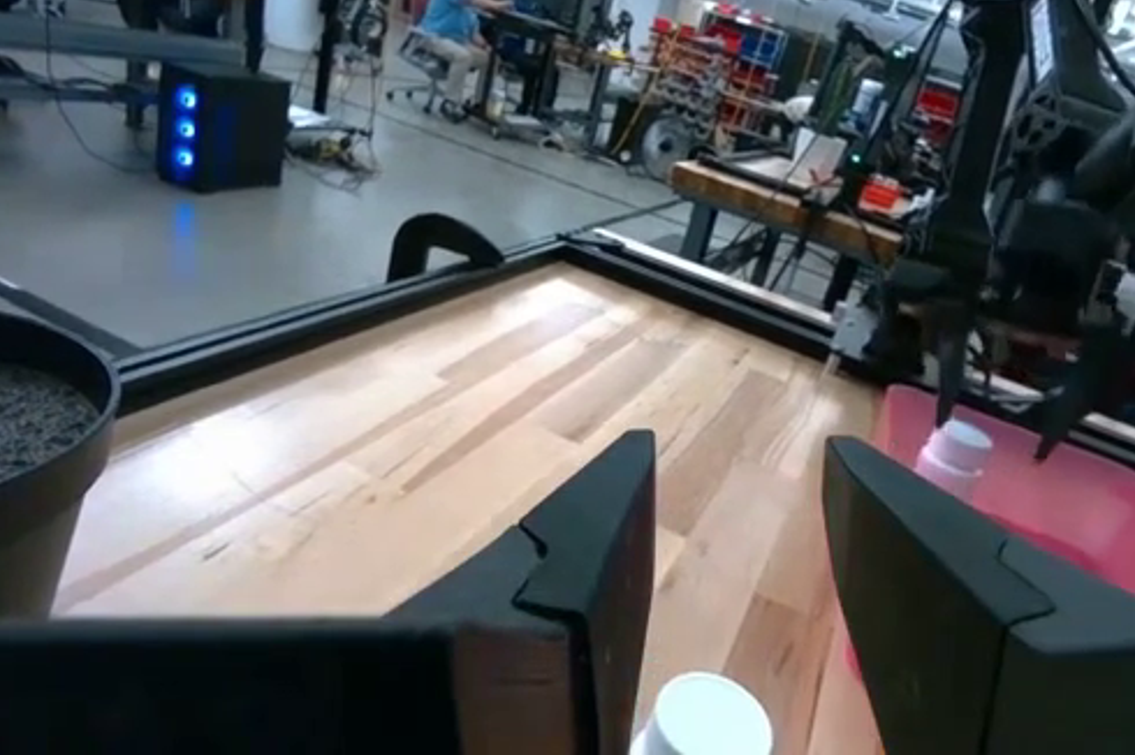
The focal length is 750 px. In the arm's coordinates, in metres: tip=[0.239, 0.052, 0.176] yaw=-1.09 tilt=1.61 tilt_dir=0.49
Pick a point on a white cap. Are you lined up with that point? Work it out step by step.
White cap: pixel (709, 721)
Spot straight below the gripper: below the picture
Gap right in the picture: about 0.031 m
Gap up in the picture: about 0.074 m
Picture right, in the arm's axes = (cos(yaw), sin(yaw)) = (cos(-1.09), sin(-1.09)) = (0.462, -0.887)
Picture up, in the arm's axes = (-sin(yaw), cos(yaw)) = (0.887, 0.462)
Move = gap right * picture right + gap up * picture up = 0.031 * (0.462, -0.887) + 0.074 * (0.887, 0.462) = (0.080, 0.007) m
Goal = tip + move = (0.239, 0.052) + (0.080, 0.007) = (0.319, 0.059) m
Length of the move = sqrt(0.080^2 + 0.007^2) = 0.080 m
Lined up (within 0.02 m)? 0.080 >= 0.02, so no
